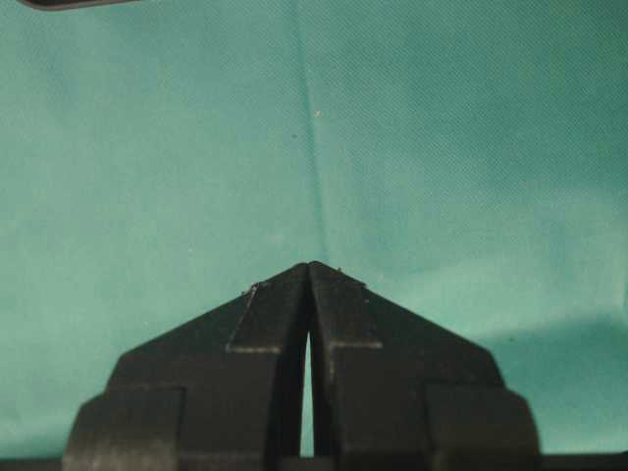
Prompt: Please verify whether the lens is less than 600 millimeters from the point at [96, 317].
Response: yes

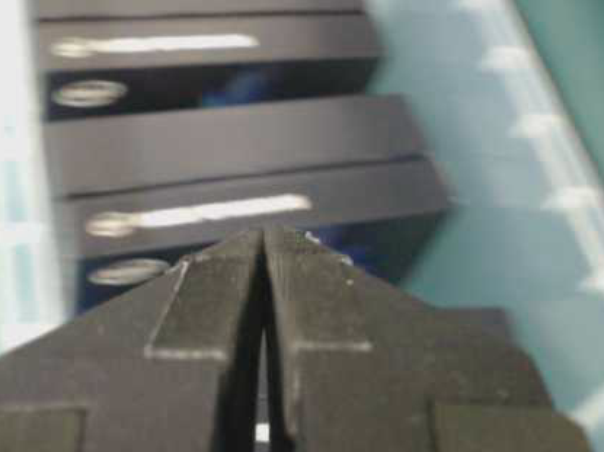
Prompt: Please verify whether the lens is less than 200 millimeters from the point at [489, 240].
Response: no

